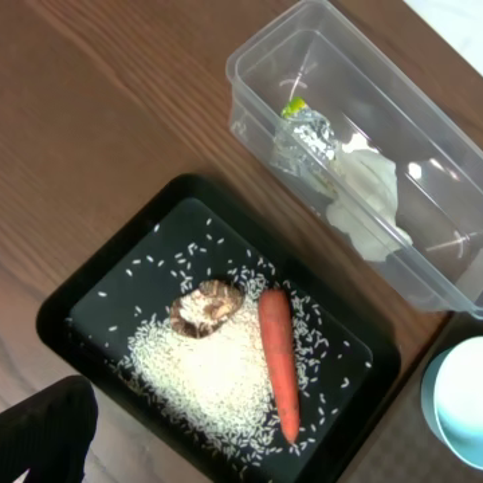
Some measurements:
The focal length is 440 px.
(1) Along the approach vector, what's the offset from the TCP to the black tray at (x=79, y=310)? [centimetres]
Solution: 23.7 centimetres.
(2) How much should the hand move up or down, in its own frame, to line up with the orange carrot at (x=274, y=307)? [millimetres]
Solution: 153 millimetres down.
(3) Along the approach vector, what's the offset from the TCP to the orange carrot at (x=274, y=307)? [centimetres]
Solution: 25.5 centimetres.
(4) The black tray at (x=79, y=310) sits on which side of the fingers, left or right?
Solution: Left.
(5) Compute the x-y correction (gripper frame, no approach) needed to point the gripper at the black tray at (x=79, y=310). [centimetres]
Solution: 19.1 centimetres left, then 14.4 centimetres down.
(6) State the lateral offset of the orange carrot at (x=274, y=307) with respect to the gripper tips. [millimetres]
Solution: 25 millimetres left.
